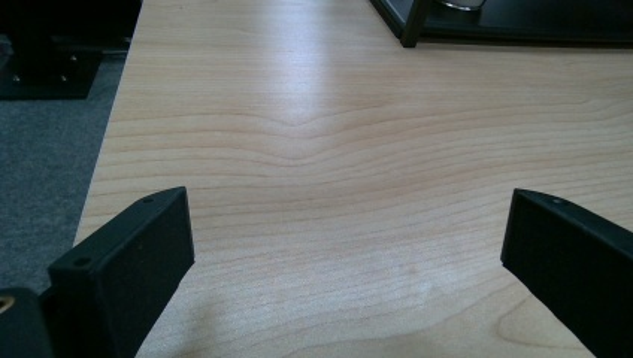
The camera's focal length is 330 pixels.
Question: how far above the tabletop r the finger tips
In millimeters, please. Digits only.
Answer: 27

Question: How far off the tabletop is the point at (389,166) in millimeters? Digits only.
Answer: 0

